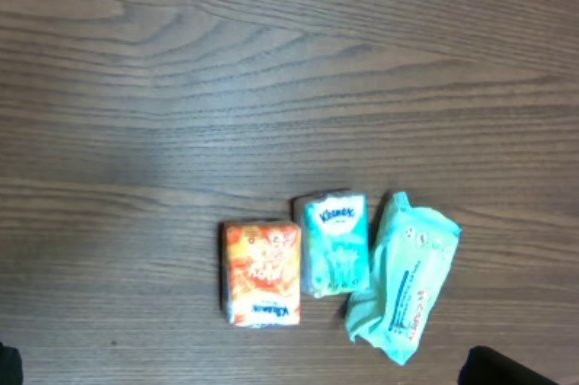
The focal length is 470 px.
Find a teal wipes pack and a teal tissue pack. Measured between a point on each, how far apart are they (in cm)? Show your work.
Teal wipes pack: pixel (416, 238), depth ≈ 36.8 cm
Teal tissue pack: pixel (329, 214), depth ≈ 34.0 cm
Difference across the image ≈ 7.7 cm
Depth difference = 36.8 − 34.0 = 2.8 cm
Straight-line distance = √(difference across the image² + depth difference²) = √(7.7² + 2.8²) = 8.2 cm
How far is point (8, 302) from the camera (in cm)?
32.0
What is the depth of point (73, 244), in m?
0.325
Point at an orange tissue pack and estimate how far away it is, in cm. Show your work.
Position in the image: (261, 246)
Edge pixels: (261, 223), (261, 326)
Apparent size = 326 − 223 = 103 px
True size ≈ 7.6 cm
Distance from the camera = focal length × true size ÷ apparent size = 470 × 7.6 ÷ 103 = 34.7 cm
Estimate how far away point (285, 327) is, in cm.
37.7
